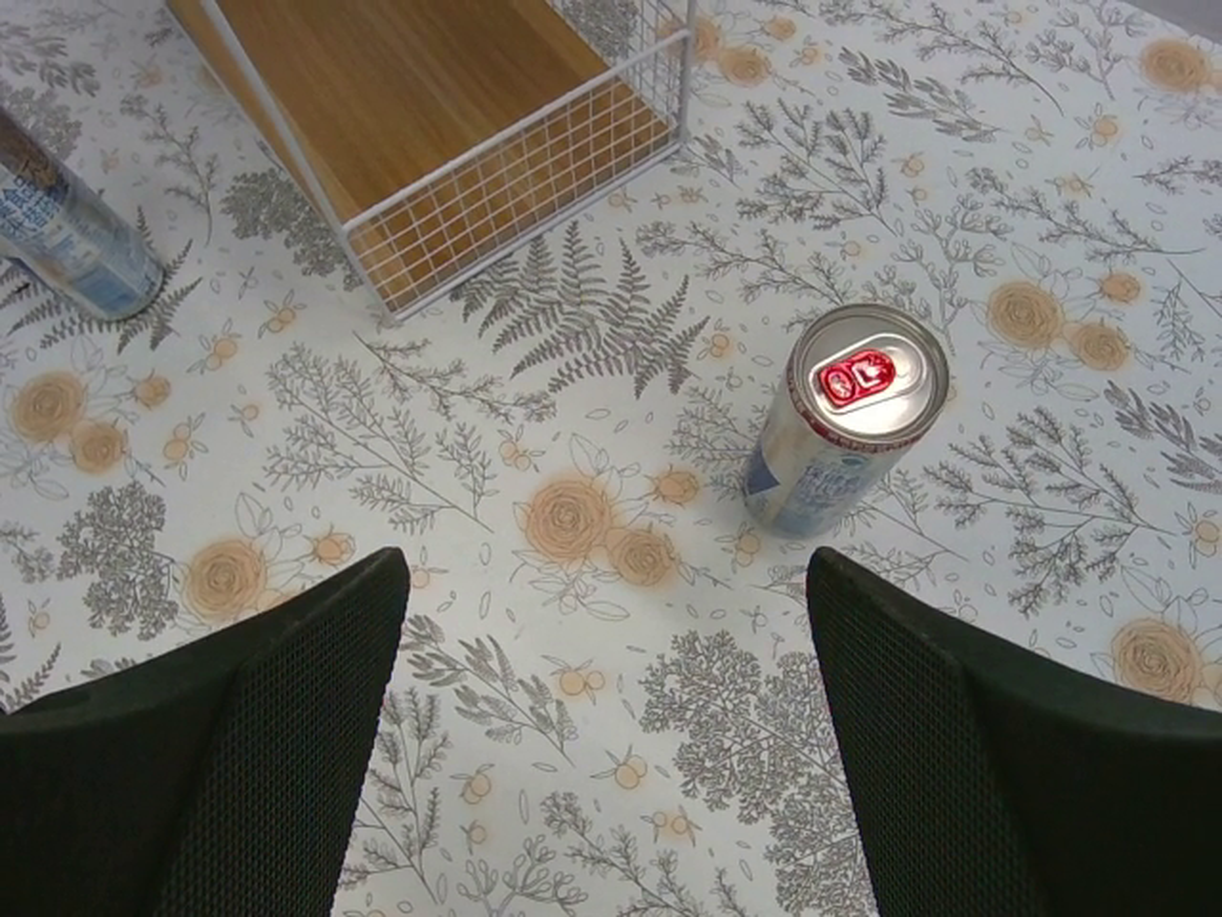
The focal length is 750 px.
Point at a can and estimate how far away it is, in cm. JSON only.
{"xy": [863, 390], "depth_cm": 24.4}
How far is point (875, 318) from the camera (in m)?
0.251
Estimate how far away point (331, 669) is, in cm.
11.1
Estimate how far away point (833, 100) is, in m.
0.445
